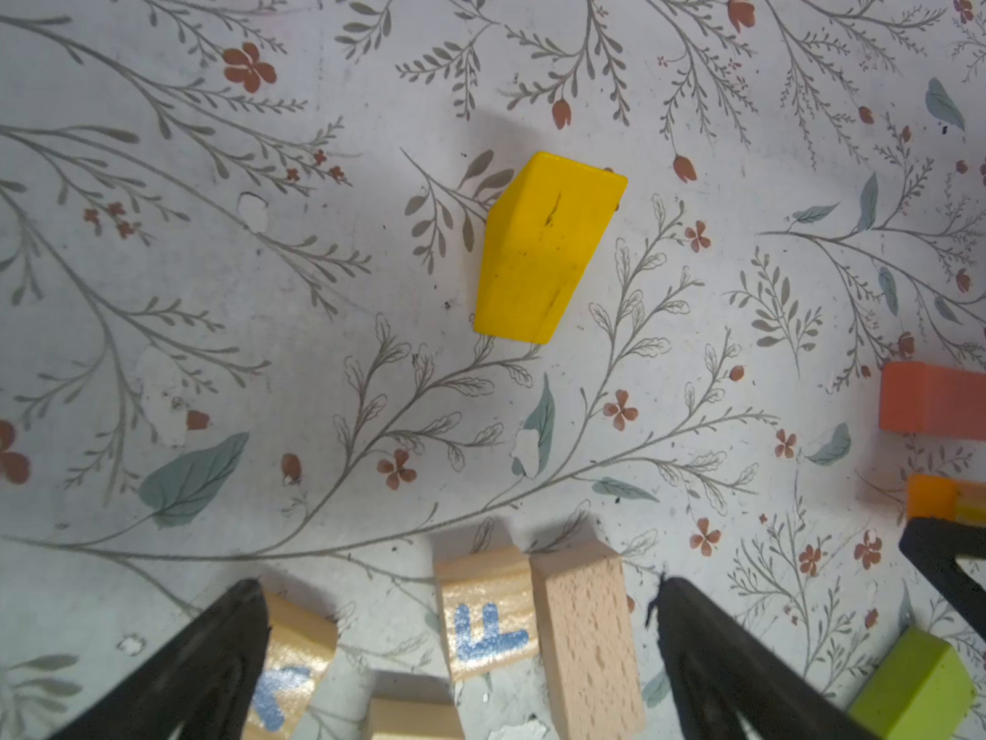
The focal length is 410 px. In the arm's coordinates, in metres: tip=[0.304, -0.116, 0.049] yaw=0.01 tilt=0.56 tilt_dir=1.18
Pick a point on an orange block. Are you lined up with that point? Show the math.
Orange block: pixel (943, 402)
Spot straight below the gripper: (429, 531)
Error right in the picture: about 0.228 m
Error up in the picture: about 0.039 m
Picture right, in the arm's axes = (cos(yaw), sin(yaw)) = (cos(0.01), sin(0.01)) = (1.000, 0.010)
Picture up, in the arm's axes = (-sin(yaw), cos(yaw)) = (-0.010, 1.000)
Move = error right * picture right + error up * picture up = 0.228 * (1.000, 0.010) + 0.039 * (-0.010, 1.000) = (0.228, 0.041) m
Goal = tip + move = (0.304, -0.116) + (0.228, 0.041) = (0.532, -0.075) m
Distance to move = sqrt(0.228^2 + 0.041^2) = 0.232 m
Lined up (within 0.02 m)? 0.232 >= 0.02, so no
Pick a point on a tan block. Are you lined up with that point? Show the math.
Tan block: pixel (590, 658)
Spot straight below the gripper: (429, 531)
Error right in the picture: about 0.054 m
Error up in the picture: about -0.041 m
Picture right, in the arm's axes = (cos(yaw), sin(yaw)) = (cos(0.01), sin(0.01)) = (1.000, 0.010)
Picture up, in the arm's axes = (-sin(yaw), cos(yaw)) = (-0.010, 1.000)
Move = error right * picture right + error up * picture up = 0.054 * (1.000, 0.010) + (-0.041) * (-0.010, 1.000) = (0.054, -0.040) m
Goal = tip + move = (0.304, -0.116) + (0.054, -0.040) = (0.358, -0.156) m
Distance to move = sqrt(0.054^2 + (-0.040)^2) = 0.067 m
Lined up (within 0.02 m)? 0.067 >= 0.02, so no
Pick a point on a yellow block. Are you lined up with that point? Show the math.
Yellow block: pixel (553, 211)
Spot straight below the gripper: (429, 531)
Error right in the picture: about 0.031 m
Error up in the picture: about 0.094 m
Picture right, in the arm's axes = (cos(yaw), sin(yaw)) = (cos(0.01), sin(0.01)) = (1.000, 0.010)
Picture up, in the arm's axes = (-sin(yaw), cos(yaw)) = (-0.010, 1.000)
Move = error right * picture right + error up * picture up = 0.031 * (1.000, 0.010) + 0.094 * (-0.010, 1.000) = (0.030, 0.094) m
Goal = tip + move = (0.304, -0.116) + (0.030, 0.094) = (0.334, -0.022) m
Distance to move = sqrt(0.030^2 + 0.094^2) = 0.099 m
Lined up (within 0.02 m)? 0.099 >= 0.02, so no
